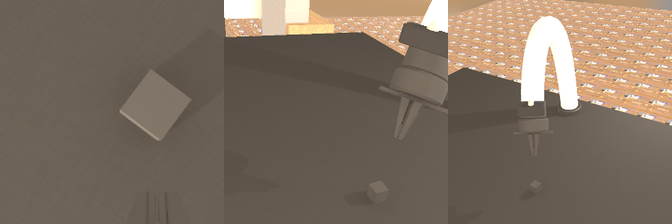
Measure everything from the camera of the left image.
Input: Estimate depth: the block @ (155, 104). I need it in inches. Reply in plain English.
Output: Relative to the camera, the block @ (155, 104) sits at a depth of 9 in.
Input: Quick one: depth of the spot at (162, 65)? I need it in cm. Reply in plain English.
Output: From where the picture was taken, the spot at (162, 65) is about 24 cm away.
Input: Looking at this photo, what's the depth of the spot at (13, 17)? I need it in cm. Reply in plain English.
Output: The spot at (13, 17) sits 24 cm from the camera.
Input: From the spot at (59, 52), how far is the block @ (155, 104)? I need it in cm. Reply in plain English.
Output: The vector from the spot at (59, 52) to the block @ (155, 104) has a length of 6 cm.
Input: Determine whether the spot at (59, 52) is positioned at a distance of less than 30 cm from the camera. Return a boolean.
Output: true
